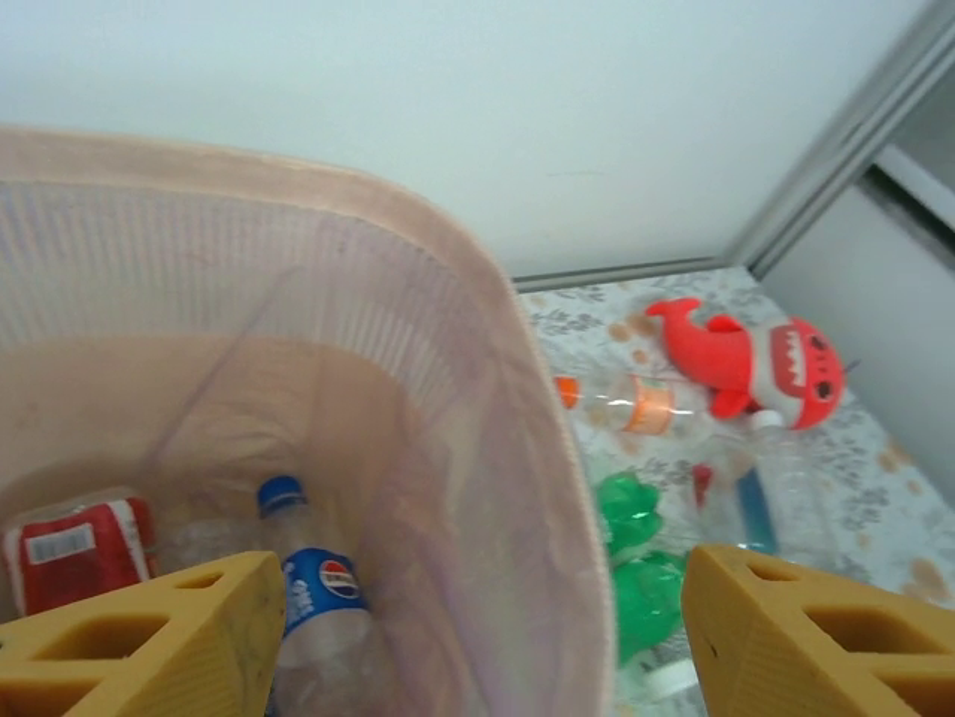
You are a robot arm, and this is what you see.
Q1. From the camera's view, is it untrue that the blue-label bottle seen at (317, 598) is not to the right of the red-label bottle seen at (75, 545)?
A1. yes

Q2. Reading the photo right to left like a line of Arabic text, do you come to the blue-label bottle seen at (317, 598) before or after the photo's centre?
A2. after

Q3. If a plan requires the red-label bottle seen at (75, 545) to be right of the gripper in the camera view, is that requirement met?
A3. no

